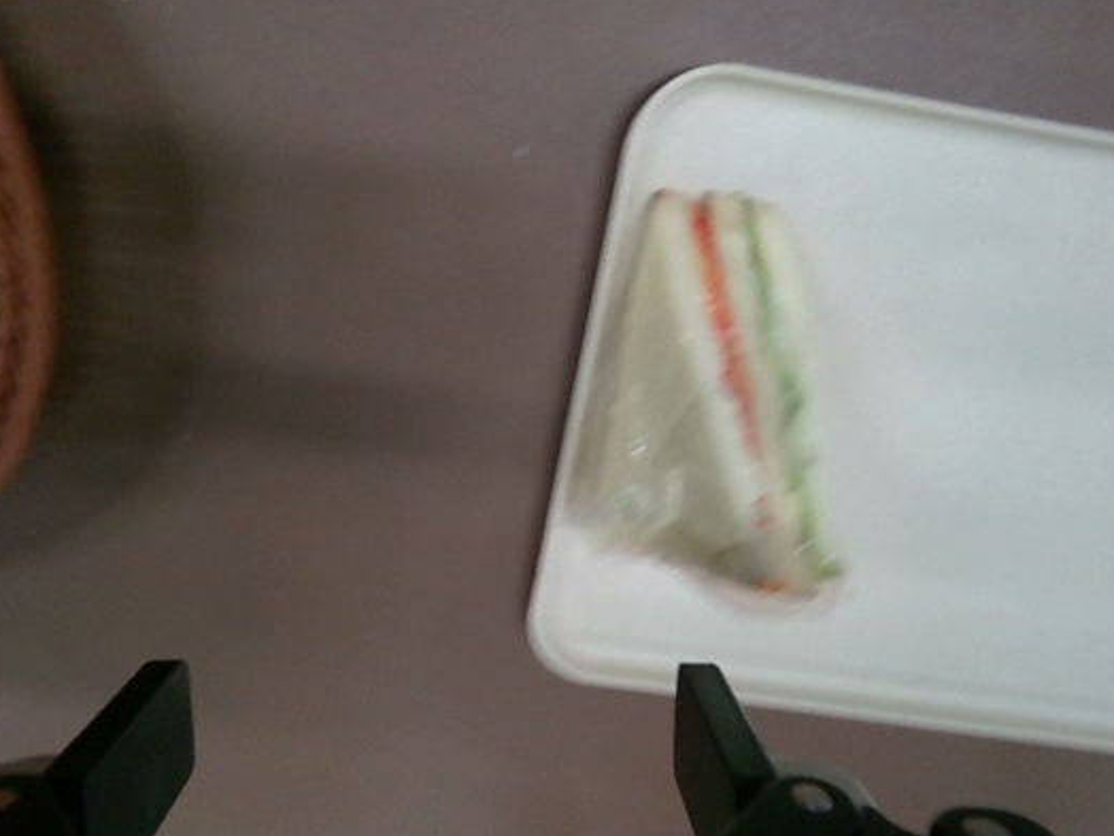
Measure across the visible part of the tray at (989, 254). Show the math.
Actual span ~ 27.5 cm
Edges: (848, 715), (928, 103)
Apparent span = sqrt((928 - 848)**2 + (715 - 103)**2) = 617 px
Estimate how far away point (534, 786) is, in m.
0.417
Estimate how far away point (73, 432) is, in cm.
34.9
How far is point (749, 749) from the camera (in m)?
0.116
